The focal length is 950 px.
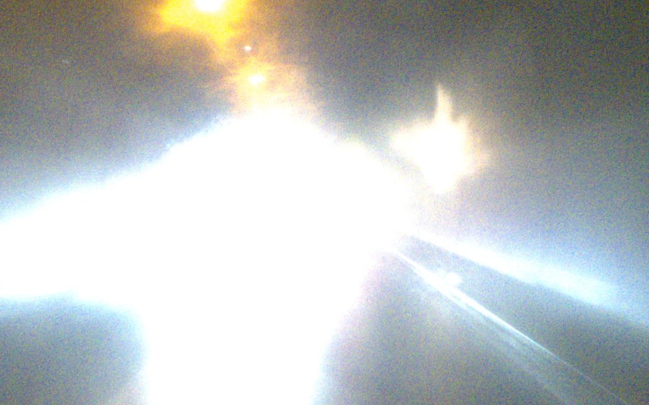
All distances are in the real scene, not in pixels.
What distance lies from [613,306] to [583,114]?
292 centimetres

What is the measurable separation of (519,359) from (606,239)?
3.71 metres

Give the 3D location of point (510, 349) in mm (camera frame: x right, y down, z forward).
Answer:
(1980, 1492, 10054)

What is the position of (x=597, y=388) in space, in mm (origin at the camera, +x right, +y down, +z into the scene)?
(2252, 1464, 7746)

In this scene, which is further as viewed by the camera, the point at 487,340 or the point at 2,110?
the point at 2,110

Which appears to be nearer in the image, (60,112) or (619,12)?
(619,12)

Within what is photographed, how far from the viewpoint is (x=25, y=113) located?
2110 cm

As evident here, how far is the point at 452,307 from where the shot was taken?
14258 millimetres

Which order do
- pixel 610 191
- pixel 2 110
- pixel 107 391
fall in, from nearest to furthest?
1. pixel 107 391
2. pixel 610 191
3. pixel 2 110

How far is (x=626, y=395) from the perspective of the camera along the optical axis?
285 inches

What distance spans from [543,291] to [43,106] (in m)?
12.9

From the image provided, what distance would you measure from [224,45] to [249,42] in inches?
26.6

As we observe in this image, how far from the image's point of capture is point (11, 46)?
1886cm

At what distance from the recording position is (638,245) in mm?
10898

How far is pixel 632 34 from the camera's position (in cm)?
1073

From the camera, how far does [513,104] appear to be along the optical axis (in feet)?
59.5

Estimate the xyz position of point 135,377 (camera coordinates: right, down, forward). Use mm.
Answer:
(-1588, 1402, 8021)

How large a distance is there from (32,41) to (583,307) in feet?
42.0

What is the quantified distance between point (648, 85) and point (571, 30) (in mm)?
2709

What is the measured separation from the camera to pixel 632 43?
11.1 m

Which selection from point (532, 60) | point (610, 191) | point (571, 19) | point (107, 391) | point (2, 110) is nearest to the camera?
point (107, 391)

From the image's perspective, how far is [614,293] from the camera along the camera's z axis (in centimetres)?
1158

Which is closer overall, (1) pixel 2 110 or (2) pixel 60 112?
(1) pixel 2 110
